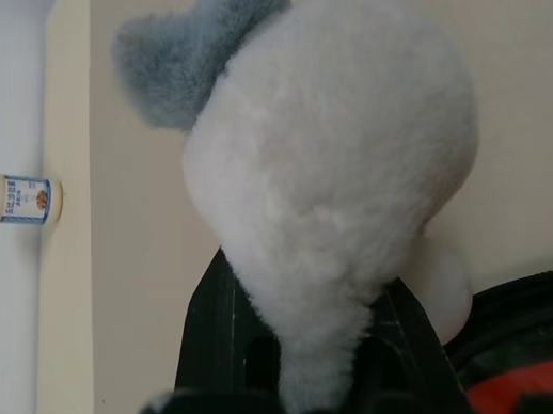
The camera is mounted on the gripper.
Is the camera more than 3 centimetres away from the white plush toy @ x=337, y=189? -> yes
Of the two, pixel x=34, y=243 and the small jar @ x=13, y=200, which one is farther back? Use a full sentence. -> Between the small jar @ x=13, y=200 and pixel x=34, y=243, the one that lies farther from the camera is pixel x=34, y=243.
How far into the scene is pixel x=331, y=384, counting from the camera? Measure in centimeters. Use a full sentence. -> Pixel x=331, y=384 has a depth from the camera of 6.1 centimetres.
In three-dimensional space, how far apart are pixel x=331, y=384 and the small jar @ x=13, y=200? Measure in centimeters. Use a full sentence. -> The vector from pixel x=331, y=384 to the small jar @ x=13, y=200 has a length of 52.7 centimetres.
